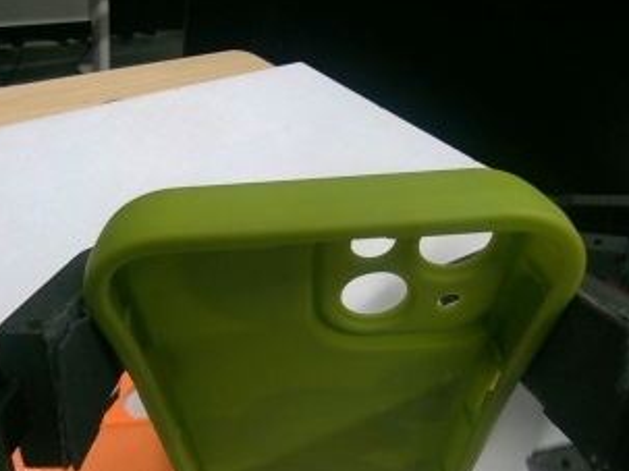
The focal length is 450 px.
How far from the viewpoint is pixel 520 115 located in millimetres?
887

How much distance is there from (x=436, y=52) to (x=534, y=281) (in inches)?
39.57

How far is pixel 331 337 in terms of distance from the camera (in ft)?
0.289

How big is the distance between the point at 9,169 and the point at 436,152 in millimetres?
388

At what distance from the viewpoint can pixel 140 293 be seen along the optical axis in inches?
2.99

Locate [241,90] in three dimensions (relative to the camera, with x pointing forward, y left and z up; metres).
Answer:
(0.466, 0.077, 0.152)

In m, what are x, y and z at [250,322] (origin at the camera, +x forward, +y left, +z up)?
(0.084, 0.012, -0.016)

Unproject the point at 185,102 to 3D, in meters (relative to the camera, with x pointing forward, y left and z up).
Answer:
(0.419, 0.123, 0.126)

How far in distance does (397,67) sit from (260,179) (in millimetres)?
814

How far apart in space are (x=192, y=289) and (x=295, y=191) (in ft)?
0.083

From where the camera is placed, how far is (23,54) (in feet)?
5.581

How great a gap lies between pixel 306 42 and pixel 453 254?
1093mm

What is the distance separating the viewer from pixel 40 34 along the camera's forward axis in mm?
1785

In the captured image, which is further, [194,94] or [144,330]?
[194,94]

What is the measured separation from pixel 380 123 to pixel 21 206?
0.358 meters

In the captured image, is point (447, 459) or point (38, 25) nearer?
point (447, 459)

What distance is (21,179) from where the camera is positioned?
286mm

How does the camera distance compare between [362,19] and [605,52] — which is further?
[362,19]

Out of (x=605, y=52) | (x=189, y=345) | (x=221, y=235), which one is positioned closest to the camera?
(x=221, y=235)

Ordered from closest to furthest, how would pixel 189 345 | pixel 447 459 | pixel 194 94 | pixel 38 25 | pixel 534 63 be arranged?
pixel 189 345, pixel 447 459, pixel 194 94, pixel 534 63, pixel 38 25

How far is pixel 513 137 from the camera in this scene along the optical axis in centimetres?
90.7

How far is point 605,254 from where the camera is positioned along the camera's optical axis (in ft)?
0.680

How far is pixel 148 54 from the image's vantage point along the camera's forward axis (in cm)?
199.1
